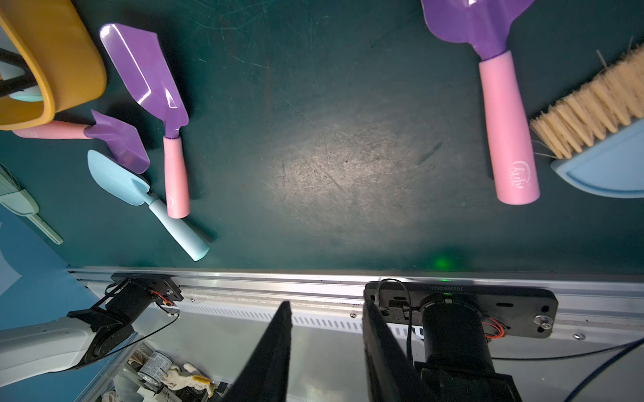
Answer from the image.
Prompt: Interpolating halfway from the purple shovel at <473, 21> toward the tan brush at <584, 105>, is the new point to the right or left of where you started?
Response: right

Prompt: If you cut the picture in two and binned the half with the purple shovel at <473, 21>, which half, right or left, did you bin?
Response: right

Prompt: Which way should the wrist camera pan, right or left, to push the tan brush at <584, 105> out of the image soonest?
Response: left

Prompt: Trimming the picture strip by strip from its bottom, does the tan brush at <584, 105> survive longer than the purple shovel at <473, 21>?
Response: no

